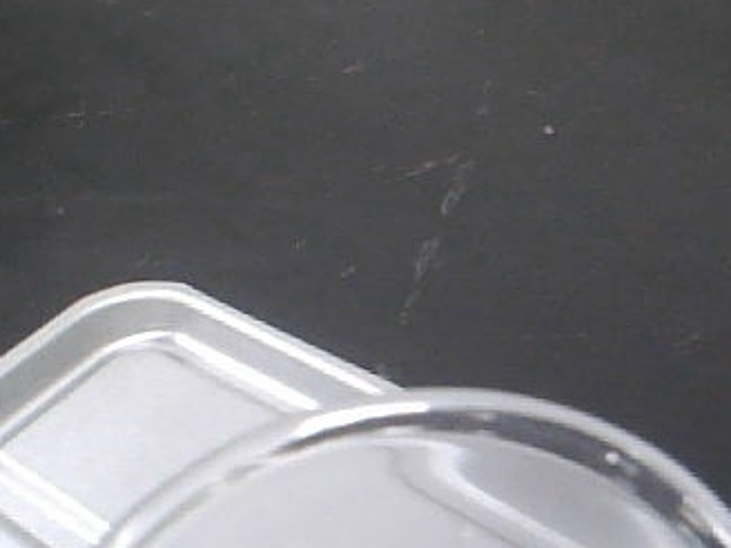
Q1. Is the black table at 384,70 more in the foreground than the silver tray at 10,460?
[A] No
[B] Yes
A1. [A] No

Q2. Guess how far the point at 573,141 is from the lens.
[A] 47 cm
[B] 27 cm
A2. [B] 27 cm

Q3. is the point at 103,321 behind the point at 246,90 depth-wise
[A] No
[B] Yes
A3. [A] No

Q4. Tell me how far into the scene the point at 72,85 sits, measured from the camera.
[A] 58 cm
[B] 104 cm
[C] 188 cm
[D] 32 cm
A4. [D] 32 cm

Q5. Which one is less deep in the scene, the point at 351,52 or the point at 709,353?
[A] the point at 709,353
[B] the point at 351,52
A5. [A] the point at 709,353

